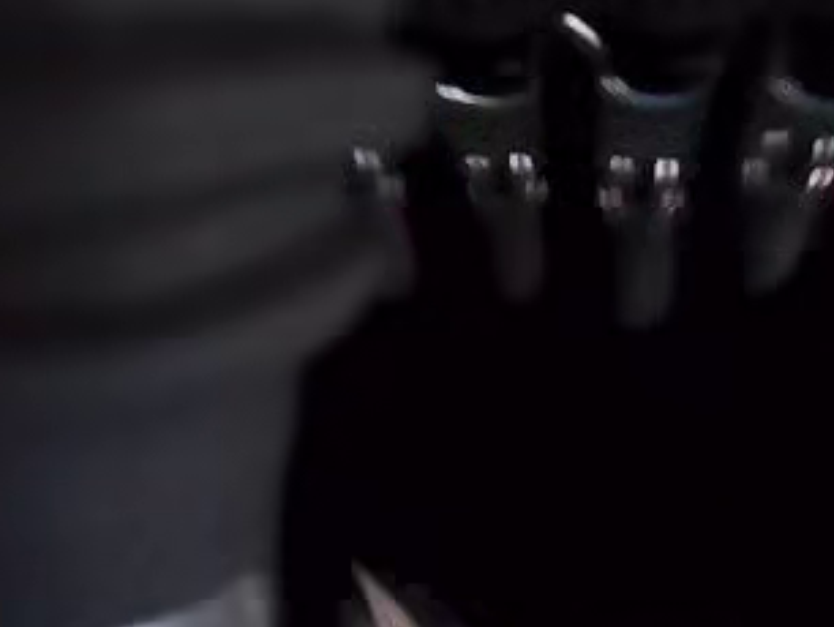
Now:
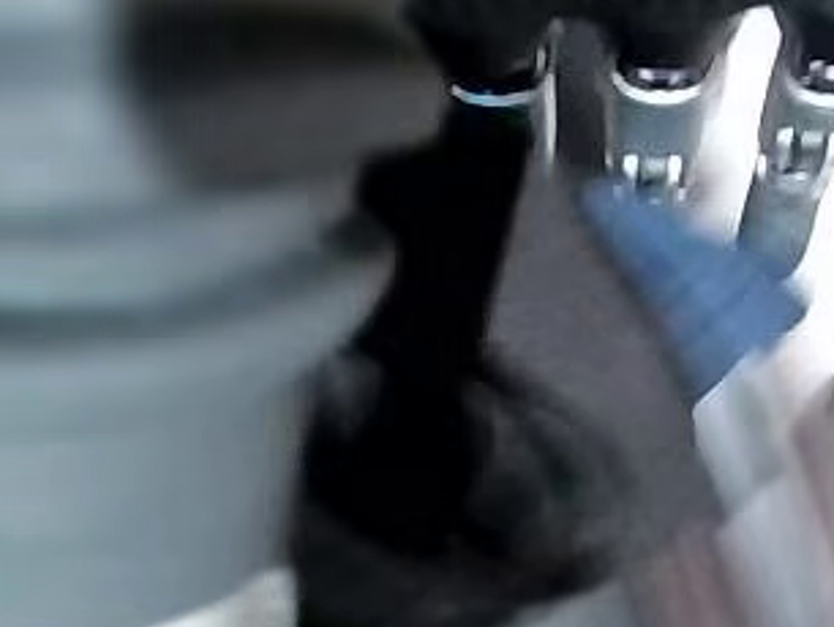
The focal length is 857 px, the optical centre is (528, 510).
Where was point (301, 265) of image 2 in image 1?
on the gripper
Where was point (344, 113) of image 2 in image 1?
on the gripper
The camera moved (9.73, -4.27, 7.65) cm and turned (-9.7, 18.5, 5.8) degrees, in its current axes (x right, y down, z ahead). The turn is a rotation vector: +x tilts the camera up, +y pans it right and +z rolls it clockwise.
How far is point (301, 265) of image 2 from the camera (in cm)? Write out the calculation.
In image 1: it moves with the camera, so can't triangulate
Estimated depth ≈ 5.6 cm
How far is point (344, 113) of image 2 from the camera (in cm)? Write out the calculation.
In image 1: it moves with the camera, so can't triangulate
Estimated depth ≈ 5.3 cm
